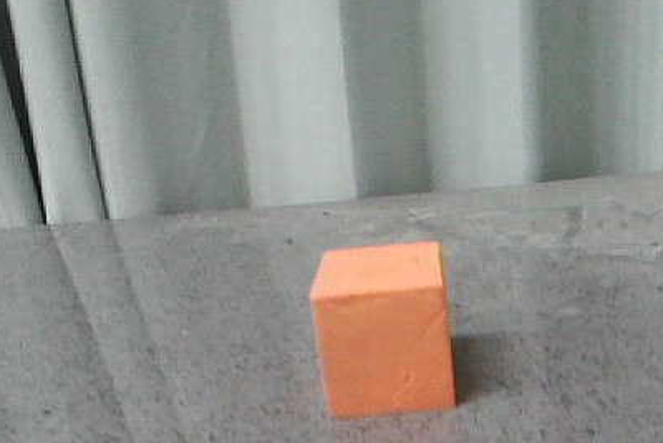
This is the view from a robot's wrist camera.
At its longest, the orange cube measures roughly 3.3 inches.
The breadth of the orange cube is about 2.3 inches.
